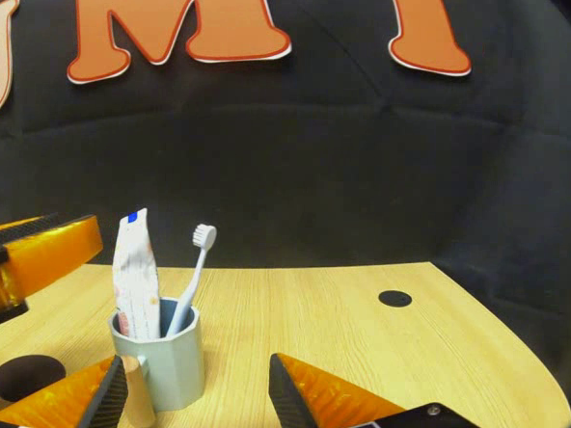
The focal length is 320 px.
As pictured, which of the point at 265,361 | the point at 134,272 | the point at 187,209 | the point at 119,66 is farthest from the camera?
the point at 187,209

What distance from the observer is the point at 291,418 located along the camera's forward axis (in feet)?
0.32

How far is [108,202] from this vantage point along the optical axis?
19.83 inches

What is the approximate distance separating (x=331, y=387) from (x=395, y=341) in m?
0.28

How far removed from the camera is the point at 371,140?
475 mm

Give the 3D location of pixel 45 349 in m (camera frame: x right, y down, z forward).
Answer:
(-0.288, 0.199, 0.267)

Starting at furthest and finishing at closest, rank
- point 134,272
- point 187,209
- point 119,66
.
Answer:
1. point 187,209
2. point 119,66
3. point 134,272

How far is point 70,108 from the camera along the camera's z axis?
0.41m

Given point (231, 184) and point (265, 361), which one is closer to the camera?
point (265, 361)

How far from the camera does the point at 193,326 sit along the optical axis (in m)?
0.22

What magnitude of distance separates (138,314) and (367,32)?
51.9cm

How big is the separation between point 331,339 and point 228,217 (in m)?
0.29

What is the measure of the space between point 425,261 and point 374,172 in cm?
24.4

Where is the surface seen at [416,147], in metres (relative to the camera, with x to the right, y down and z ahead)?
(0.227, -0.123, 0.480)

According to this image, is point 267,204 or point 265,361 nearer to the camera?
point 265,361

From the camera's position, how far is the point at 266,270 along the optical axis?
57.2 cm

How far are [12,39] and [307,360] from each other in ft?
2.57

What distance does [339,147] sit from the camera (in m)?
0.48

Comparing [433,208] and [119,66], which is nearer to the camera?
[119,66]

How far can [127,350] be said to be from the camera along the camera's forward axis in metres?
0.20

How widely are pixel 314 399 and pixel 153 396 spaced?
187 mm

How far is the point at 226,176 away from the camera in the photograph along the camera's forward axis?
0.49 metres

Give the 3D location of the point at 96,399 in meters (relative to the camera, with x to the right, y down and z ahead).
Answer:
(-0.064, 0.080, 0.080)
